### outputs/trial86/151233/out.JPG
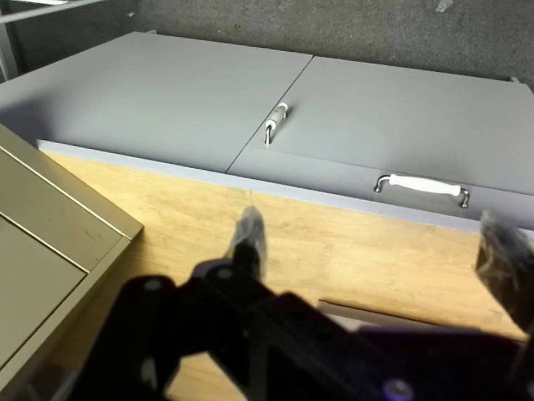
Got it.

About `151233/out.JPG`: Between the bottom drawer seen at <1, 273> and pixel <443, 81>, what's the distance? 101.6 cm
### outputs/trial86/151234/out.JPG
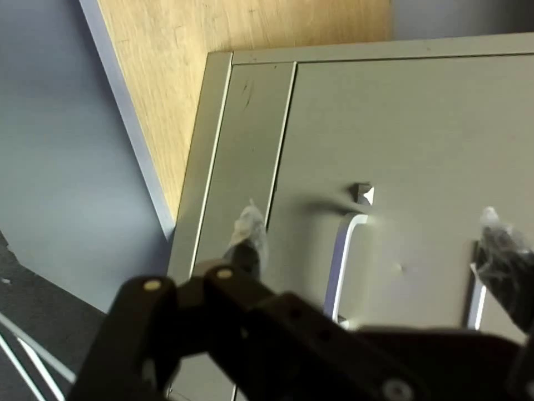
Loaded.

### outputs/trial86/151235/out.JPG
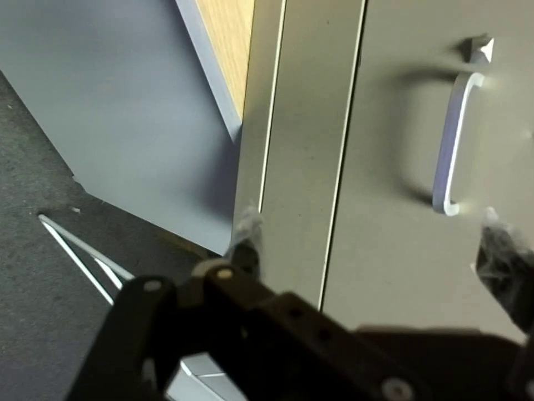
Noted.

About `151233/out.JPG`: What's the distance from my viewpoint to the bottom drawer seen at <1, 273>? 50.3 cm
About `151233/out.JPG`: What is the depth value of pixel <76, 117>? 73.6 cm
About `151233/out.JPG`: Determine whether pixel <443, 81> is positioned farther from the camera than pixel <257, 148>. yes
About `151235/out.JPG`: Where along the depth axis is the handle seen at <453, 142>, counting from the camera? 24.6 cm
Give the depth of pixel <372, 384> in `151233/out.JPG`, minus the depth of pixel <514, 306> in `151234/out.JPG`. -6.1 cm
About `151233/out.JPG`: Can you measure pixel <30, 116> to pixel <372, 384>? 79.9 cm
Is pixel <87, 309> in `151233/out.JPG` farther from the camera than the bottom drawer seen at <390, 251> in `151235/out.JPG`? yes
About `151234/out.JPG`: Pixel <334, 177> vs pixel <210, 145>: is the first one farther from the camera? no
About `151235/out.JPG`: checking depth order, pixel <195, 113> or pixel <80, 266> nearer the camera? pixel <195, 113>
